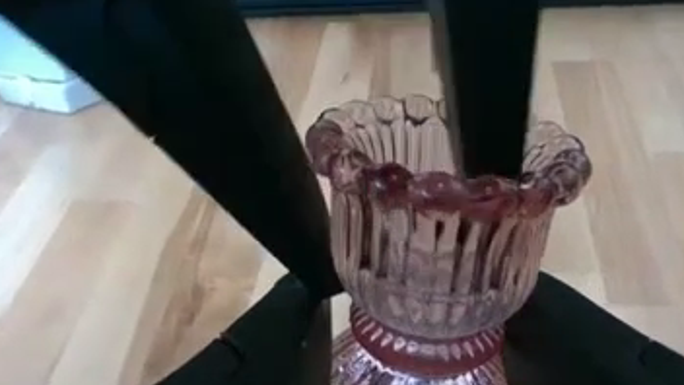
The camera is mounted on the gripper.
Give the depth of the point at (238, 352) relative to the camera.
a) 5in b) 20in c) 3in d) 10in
c
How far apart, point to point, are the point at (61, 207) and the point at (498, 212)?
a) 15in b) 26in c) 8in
a
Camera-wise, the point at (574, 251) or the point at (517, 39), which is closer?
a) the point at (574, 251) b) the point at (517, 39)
b
